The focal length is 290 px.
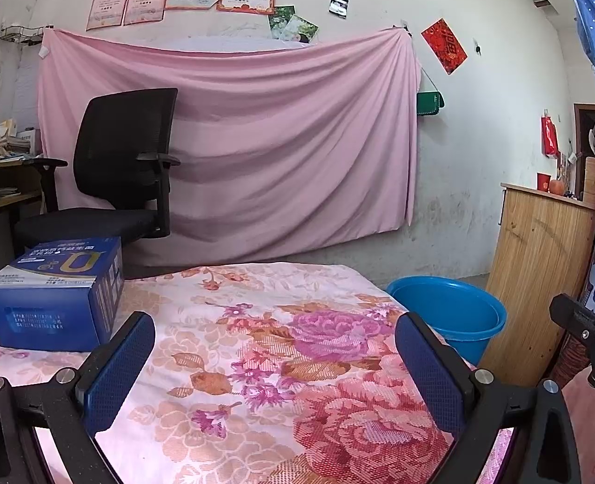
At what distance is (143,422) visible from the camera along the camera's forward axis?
0.454ft

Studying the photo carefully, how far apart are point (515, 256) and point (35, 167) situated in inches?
67.61

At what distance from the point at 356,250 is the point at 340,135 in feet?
1.949

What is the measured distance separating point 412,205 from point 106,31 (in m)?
1.773

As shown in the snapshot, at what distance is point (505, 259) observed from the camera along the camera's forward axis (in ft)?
2.683

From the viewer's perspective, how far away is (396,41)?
1.207 metres

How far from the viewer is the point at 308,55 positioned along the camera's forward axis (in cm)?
110.7

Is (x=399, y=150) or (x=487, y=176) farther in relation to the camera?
(x=487, y=176)

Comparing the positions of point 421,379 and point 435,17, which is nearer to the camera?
point 421,379

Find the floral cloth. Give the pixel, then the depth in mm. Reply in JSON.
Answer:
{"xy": [251, 375], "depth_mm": 221}

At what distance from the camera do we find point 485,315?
0.500 metres

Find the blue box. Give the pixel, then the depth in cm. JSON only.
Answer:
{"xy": [54, 293], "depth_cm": 18.3}

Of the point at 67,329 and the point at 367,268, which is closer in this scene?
the point at 67,329

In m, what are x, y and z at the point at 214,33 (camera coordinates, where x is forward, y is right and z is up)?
(0.993, -0.350, 0.939)

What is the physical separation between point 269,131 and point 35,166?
3.170ft

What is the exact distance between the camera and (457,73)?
4.608ft

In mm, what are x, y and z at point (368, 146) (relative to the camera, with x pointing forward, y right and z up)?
(1281, 343, 448)

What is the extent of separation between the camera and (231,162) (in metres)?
1.131

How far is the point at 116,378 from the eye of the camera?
0.225ft
